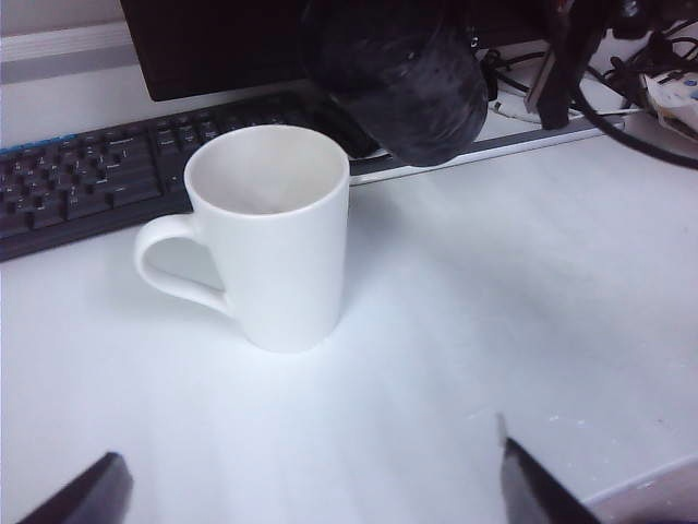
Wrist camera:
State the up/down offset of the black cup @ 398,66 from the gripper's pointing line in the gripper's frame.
Up 48 millimetres.

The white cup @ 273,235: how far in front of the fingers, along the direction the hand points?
~153 millimetres.

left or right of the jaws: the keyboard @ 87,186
Left.

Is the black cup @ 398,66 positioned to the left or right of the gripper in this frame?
Right.

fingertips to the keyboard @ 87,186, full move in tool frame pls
Left 216 millimetres; down 63 millimetres; forward 321 millimetres.

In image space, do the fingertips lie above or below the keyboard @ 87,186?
Below.

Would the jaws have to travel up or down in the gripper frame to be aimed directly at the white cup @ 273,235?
Down.

